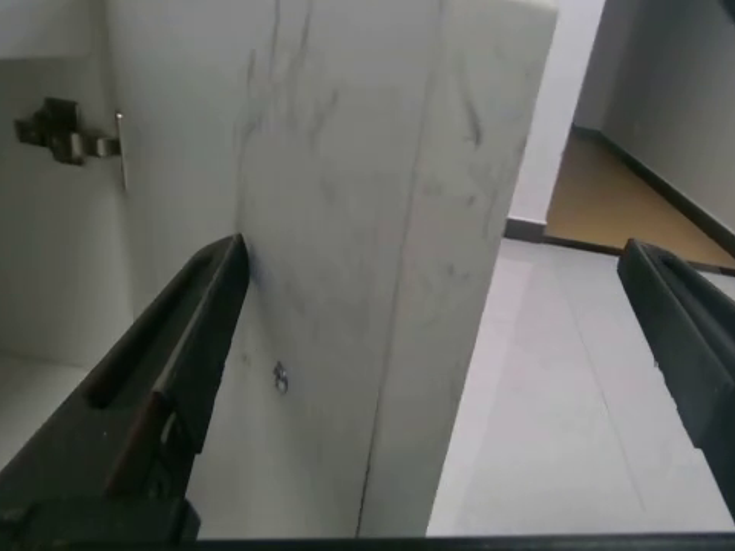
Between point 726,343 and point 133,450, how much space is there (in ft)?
0.323

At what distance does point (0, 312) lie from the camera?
1.506 ft

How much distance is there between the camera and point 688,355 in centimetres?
9.2

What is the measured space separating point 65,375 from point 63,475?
18.83 inches

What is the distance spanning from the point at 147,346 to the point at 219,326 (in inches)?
0.82

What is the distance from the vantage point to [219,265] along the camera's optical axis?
116 mm

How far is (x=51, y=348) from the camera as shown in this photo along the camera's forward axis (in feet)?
1.531

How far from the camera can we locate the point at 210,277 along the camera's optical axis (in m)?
0.112

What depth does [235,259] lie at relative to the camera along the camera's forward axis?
12.2 centimetres

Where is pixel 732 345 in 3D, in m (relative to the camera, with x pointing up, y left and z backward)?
(-0.012, -0.065, -0.084)

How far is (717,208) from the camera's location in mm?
2010

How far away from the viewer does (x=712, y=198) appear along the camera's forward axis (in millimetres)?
2051

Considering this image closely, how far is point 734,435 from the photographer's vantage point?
7.9 cm

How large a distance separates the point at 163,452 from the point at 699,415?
94mm

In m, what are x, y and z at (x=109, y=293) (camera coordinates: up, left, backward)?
(-0.015, 0.215, -0.432)

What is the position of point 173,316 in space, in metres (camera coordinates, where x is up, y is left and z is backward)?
(-0.008, 0.038, -0.102)
